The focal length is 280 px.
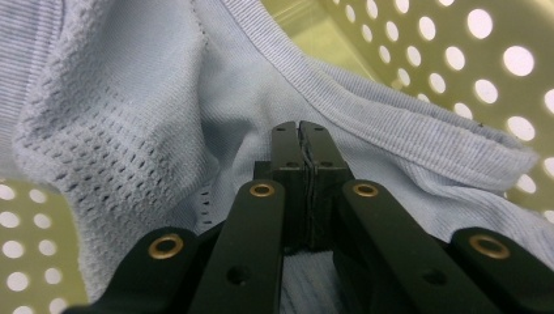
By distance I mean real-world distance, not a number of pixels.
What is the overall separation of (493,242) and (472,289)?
1.9cm

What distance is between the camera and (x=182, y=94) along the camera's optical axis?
125 mm

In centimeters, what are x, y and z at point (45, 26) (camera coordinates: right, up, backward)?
(-8.4, 4.7, -10.2)

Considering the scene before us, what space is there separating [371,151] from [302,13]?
0.106 metres

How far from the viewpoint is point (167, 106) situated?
12.2 cm

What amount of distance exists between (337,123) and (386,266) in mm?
82

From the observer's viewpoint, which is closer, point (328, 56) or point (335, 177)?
point (335, 177)

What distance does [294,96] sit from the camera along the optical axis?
0.137m

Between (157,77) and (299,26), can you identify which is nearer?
(157,77)

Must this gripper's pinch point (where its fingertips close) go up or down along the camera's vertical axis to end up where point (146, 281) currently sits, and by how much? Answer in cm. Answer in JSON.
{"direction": "down", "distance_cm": 2.1}

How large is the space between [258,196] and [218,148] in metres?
0.070

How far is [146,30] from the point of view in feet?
0.428

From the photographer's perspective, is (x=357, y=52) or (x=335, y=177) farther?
(x=357, y=52)

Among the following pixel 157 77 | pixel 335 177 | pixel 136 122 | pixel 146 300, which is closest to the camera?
pixel 146 300

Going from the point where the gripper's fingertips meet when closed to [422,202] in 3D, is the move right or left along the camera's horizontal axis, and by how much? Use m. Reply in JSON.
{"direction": "right", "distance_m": 0.049}

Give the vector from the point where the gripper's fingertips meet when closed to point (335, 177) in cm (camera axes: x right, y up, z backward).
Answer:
(0.7, -0.4, 2.7)

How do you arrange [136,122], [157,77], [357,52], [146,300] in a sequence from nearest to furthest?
[146,300]
[136,122]
[157,77]
[357,52]

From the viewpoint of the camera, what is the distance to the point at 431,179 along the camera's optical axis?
10.9cm

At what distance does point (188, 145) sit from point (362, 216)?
0.279 ft

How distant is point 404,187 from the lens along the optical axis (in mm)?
119

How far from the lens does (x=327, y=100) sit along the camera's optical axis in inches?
5.22

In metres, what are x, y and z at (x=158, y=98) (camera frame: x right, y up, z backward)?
(-0.050, 0.025, -0.119)

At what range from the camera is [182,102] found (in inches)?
4.91

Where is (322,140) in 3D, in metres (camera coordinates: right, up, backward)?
(0.016, 0.006, -0.101)

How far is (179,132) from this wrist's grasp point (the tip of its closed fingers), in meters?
0.055

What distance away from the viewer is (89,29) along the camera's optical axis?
0.329 feet
